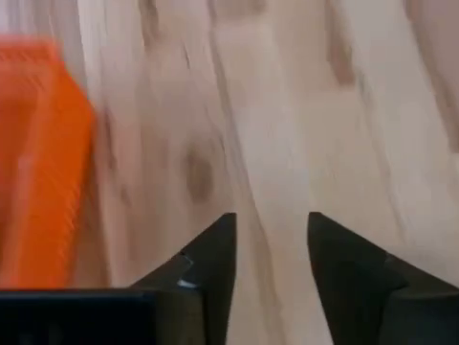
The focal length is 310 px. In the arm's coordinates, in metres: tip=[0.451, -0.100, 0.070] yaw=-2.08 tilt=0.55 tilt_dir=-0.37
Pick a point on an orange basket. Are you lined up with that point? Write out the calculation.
Orange basket: pixel (16, 110)
Going straight down, the gripper lands at: (278, 233)
Gap right in the image ≈ -0.178 m
Gap up in the image ≈ 0.083 m
Image right, in the arm's axes = (cos(yaw), sin(yaw)) = (cos(-2.08), sin(-2.08)) = (-0.487, -0.873)
Image up, in the arm's axes = (-sin(yaw), cos(yaw)) = (0.873, -0.487)
Move = gap right × image right + gap up × image up = -0.178 × (-0.487, -0.873) + 0.083 × (0.873, -0.487) = (0.159, 0.115) m
Goal = tip + move = (0.451, -0.100) + (0.159, 0.115) = (0.610, 0.015) m
Length of the move = √(0.159² + 0.115²) = 0.196 m
Lined up (within 0.02 m)? 0.196 ≥ 0.02, so no
